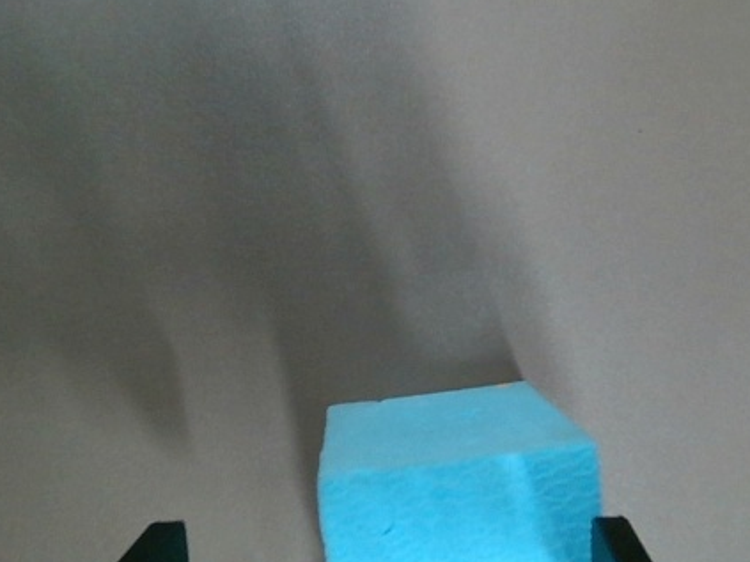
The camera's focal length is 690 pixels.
Report the depth value at the blue cube at column 460, row 550. Give it in millimeters. Roughly is fine.

138 millimeters

In which direction and by how much should the end effector translate sideways to align with the blue cube at column 460, row 550? Give it in millimeters. Roughly is fine.

Right by 15 millimeters

